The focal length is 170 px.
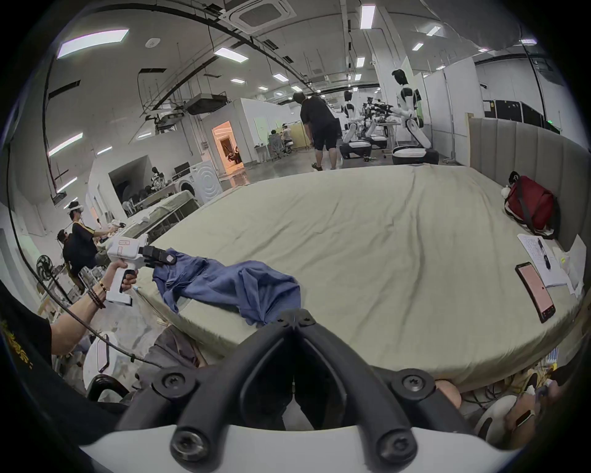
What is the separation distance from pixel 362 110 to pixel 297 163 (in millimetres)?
2342

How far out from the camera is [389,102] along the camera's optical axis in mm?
3819

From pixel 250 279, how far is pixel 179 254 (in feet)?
1.05

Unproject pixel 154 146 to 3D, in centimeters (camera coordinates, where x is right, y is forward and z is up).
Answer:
(-570.4, 492.0, 366.3)

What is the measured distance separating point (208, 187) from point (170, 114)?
582.3 cm

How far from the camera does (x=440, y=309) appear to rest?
8.21 inches

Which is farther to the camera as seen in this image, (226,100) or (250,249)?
(226,100)

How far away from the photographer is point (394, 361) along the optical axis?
0.17m

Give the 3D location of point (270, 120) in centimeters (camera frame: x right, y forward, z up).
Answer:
(-117.6, 701.7, 549.9)

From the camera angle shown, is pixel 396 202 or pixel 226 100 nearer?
pixel 396 202

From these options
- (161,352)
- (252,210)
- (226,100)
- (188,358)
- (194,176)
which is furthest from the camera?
(226,100)

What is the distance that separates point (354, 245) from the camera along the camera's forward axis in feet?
1.34

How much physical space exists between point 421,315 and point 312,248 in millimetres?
296

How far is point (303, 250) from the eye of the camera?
1.458 feet

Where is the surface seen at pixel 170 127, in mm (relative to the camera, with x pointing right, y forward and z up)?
(-5598, 5469, 4901)

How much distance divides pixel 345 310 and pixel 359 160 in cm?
373.8

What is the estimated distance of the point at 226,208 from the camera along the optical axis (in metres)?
0.98

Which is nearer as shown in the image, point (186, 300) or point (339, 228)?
point (186, 300)

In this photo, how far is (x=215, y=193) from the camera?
9.416ft

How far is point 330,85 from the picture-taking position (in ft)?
19.98

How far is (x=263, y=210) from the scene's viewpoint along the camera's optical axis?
2.507 ft

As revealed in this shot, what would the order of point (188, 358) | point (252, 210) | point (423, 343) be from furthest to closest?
point (252, 210)
point (188, 358)
point (423, 343)

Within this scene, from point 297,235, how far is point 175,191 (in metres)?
3.15
